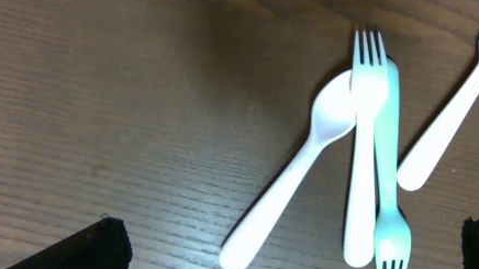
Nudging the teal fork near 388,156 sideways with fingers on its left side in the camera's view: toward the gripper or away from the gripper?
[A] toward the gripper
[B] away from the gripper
[B] away from the gripper
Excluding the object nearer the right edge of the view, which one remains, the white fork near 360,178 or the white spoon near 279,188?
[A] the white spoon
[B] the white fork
[A] the white spoon
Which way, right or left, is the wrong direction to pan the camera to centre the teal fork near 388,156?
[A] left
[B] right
[A] left
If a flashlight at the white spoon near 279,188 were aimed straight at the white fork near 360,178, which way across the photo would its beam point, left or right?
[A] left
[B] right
[B] right
